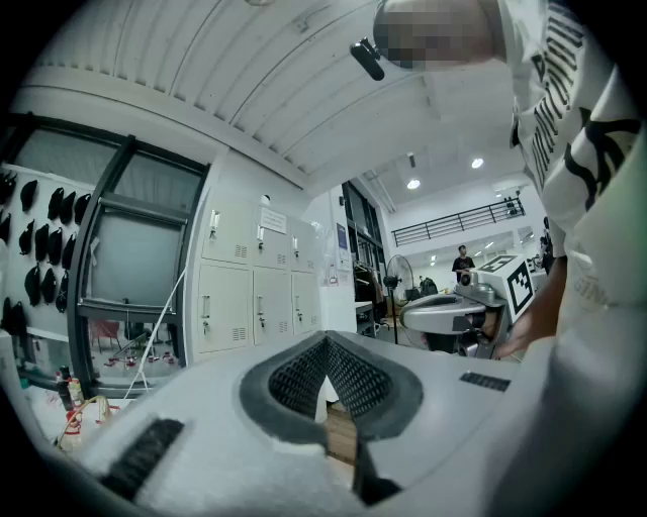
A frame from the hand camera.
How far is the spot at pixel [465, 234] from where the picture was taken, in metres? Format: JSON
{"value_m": 4.64}
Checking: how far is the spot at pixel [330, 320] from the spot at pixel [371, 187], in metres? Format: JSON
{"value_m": 5.35}
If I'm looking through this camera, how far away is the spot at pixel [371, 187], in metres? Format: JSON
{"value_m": 5.22}
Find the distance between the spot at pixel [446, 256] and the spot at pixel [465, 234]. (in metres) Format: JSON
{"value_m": 1.22}
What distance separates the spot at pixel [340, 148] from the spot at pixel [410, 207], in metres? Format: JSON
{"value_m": 5.75}
